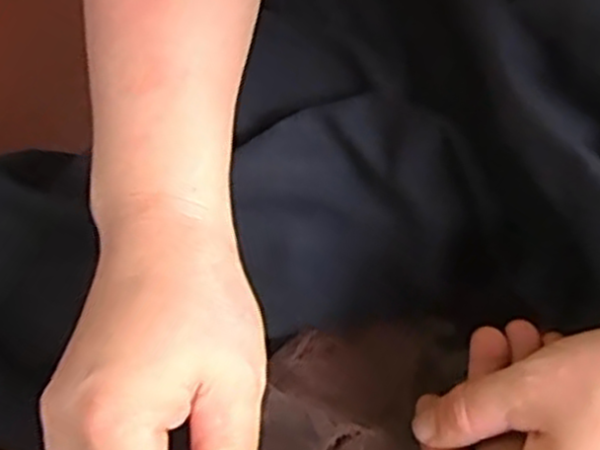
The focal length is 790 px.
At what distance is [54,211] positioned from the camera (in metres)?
0.408

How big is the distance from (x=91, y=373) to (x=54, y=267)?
0.153m

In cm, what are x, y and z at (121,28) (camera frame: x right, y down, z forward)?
(-6.4, -7.1, 29.3)

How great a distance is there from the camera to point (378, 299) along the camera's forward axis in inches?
15.84

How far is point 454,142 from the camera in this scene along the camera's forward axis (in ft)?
1.136

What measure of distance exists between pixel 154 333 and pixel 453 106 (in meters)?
0.169

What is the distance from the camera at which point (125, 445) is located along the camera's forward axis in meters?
0.245

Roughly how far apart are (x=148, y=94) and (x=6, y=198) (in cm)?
16.4

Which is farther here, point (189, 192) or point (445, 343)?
point (445, 343)

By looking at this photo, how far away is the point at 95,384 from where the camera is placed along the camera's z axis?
25.0cm

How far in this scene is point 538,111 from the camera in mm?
292

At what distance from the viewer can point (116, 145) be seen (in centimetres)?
29.2

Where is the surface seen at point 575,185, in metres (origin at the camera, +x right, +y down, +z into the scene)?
(0.105, -0.015, 0.293)

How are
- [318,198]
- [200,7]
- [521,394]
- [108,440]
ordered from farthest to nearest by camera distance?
[318,198] > [200,7] > [521,394] > [108,440]

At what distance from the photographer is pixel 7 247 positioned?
40.1cm

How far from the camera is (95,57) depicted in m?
0.301

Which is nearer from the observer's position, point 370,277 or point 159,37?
point 159,37

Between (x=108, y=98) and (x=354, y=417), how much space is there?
0.553 ft

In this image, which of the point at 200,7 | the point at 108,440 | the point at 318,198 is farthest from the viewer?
the point at 318,198

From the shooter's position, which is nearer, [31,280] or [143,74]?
[143,74]

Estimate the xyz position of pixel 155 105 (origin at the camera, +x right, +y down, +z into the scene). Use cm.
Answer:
(-5.0, -4.2, 28.4)

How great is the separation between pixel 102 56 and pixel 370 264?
0.551 feet

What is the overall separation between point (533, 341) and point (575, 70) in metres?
0.113
